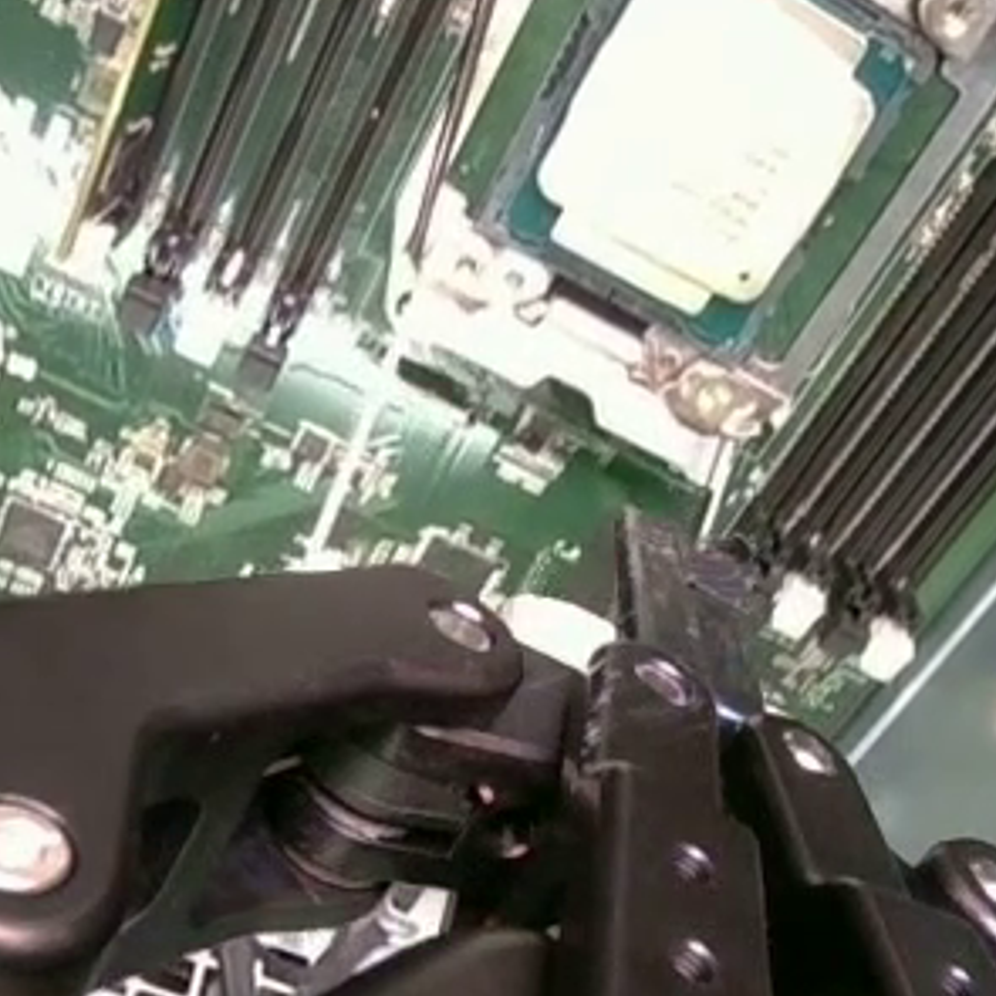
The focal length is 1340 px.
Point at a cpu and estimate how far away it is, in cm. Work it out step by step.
Pixel: (714, 116)
Endpoints: (591, 62), (824, 205)
Apparent span = sqrt((824 - 591)**2 + (205 - 62)**2) = 273 px
Actual span ~ 4.3 cm
Depth = focal length * actual span / apparent span = 1340 * 4.3 / 273 = 21.1 cm
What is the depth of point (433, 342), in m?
0.22
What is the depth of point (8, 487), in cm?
24.5
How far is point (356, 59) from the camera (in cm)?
20.4
